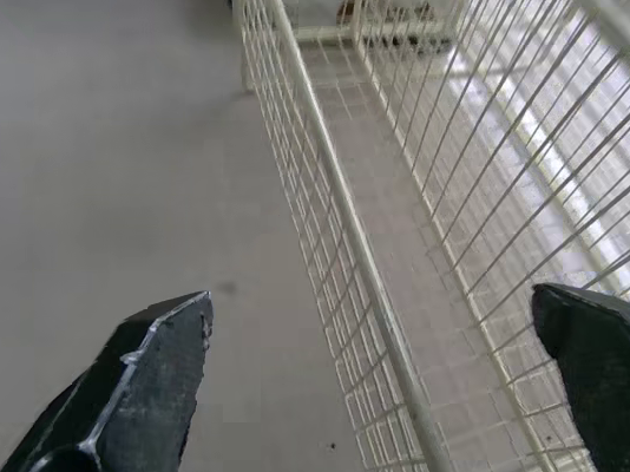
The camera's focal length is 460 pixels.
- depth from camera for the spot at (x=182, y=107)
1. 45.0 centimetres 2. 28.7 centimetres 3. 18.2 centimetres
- 2
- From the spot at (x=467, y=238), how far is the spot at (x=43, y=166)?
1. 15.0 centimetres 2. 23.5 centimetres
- 2
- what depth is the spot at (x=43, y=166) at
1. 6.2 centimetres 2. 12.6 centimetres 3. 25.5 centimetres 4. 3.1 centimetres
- 3
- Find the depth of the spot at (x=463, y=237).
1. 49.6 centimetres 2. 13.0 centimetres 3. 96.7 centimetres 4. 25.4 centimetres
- 4
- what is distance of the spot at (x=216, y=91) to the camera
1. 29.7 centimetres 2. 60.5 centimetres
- 1
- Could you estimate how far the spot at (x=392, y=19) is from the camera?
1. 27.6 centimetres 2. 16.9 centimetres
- 1
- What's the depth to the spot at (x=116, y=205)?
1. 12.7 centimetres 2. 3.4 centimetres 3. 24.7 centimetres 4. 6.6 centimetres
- 3
